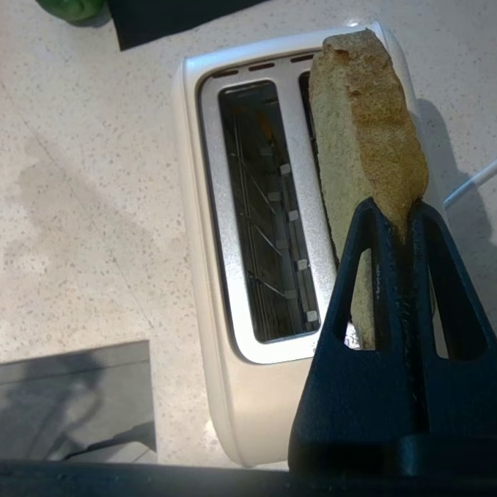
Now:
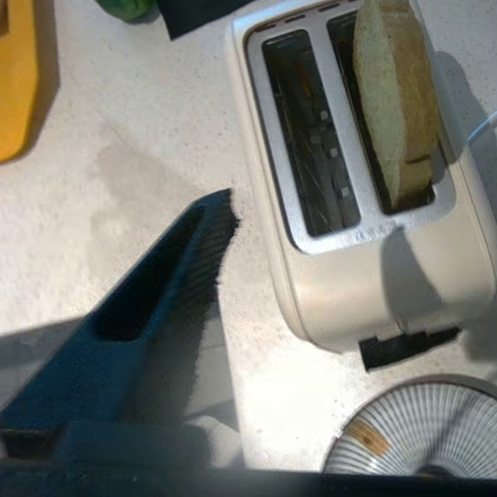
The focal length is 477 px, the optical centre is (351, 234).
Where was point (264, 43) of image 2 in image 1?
[221, 92]
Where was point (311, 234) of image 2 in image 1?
[257, 336]
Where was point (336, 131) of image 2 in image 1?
[299, 209]
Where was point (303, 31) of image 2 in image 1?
[270, 82]
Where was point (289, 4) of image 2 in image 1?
[257, 49]
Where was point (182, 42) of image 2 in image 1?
[134, 54]
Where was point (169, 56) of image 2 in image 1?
[117, 68]
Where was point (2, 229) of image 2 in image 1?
out of view
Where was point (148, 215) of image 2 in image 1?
[74, 251]
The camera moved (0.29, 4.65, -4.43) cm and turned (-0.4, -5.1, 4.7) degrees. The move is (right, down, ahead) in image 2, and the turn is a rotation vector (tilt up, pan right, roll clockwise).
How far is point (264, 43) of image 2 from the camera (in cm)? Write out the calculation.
Match in image 1: (221, 92)
Lens distortion: small
With the camera's turn undone = (221, 92) rotated by (0.4, 5.1, -4.7) degrees = (254, 101)
Shift in y = 101 − 43 = 58 px
Pixels from centre = 101 − 234 = -133 px
Depth = (focal length × move down − pixels from centre × move ahead) ÷ shift = (477 × 4.65 − (-133) × (-4.43)) ÷ 58 = (2218.05 − 589.19) ÷ 58 = 1628.86 ÷ 58 = 28.1 cm
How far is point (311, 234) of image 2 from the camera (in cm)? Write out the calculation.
Match in image 1: (257, 336)
Lens distortion: small
With the camera's turn undone = (257, 336) rotated by (0.4, 5.1, -4.7) degrees = (309, 337)
Shift in y = 337 − 234 = 103 px
Pixels from centre = 337 − 234 = 103 px
Depth = (focal length × move down − pixels from centre × move ahead) ÷ shift = (477 × 4.65 − 103 × (-4.43)) ÷ 103 = (2218.05 − (-456.29)) ÷ 103 = 2674.34 ÷ 103 = 26.0 cm
